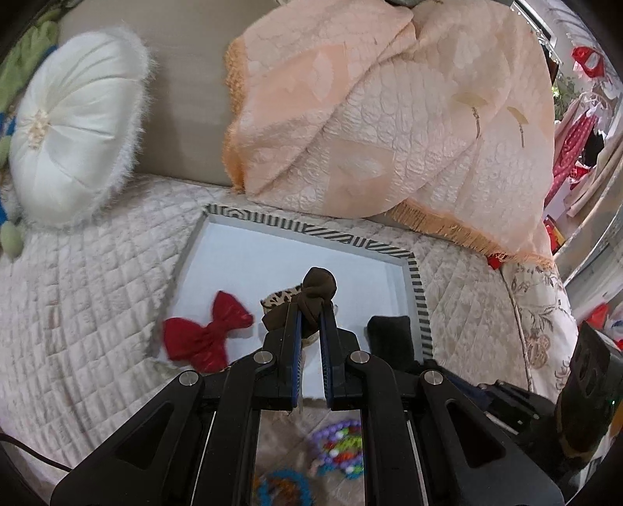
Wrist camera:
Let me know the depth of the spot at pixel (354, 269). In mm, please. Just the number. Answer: 359
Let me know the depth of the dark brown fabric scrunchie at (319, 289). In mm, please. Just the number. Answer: 124
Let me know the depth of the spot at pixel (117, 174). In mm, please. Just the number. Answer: 262
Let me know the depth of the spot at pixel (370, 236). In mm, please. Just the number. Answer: 422
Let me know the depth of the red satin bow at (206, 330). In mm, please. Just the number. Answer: 229
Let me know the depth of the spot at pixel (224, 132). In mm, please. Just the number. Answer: 355
